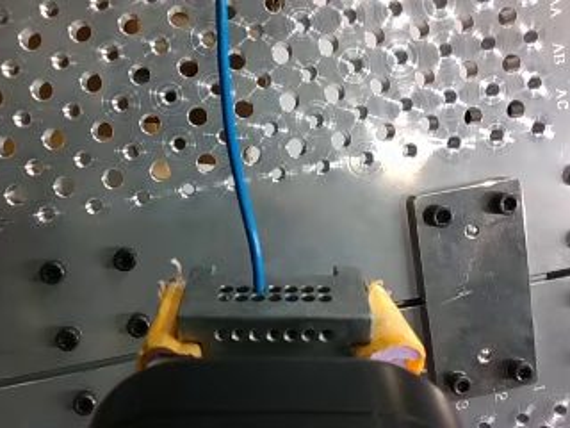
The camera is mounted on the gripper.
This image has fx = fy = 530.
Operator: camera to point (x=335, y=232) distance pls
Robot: 24.3 cm
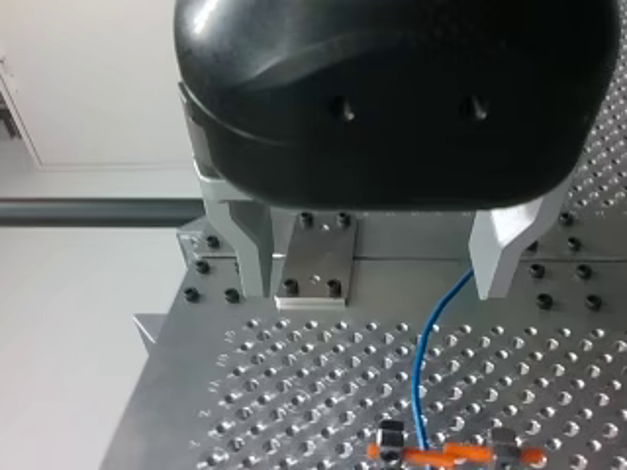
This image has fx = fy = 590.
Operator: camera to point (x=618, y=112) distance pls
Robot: 57.6 cm
